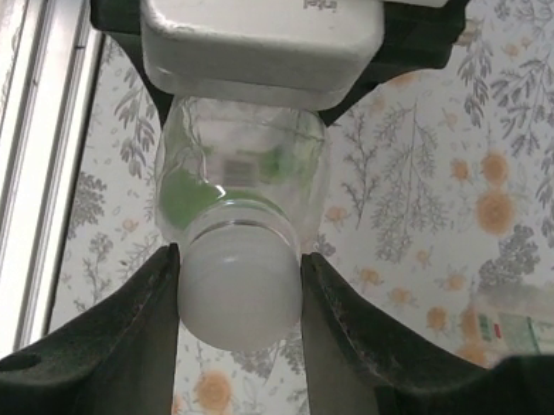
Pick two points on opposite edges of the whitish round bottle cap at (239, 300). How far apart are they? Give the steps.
True span ≈ 3.2 cm
Opposite edges: (239, 225), (239, 350)
Span in the image = 350 - 225 = 125 px
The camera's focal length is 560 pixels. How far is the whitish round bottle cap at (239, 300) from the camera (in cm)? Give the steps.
Depth = focal length * true span / span in the image = 560 * 3.2 / 125 = 14.3 cm
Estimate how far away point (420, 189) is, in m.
0.51
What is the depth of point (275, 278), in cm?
13.8
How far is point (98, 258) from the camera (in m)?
0.44
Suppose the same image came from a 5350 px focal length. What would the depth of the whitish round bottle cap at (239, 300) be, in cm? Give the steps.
Depth = focal length * true span / span in the image = 5350 * 3.2 / 125 = 137.0 cm
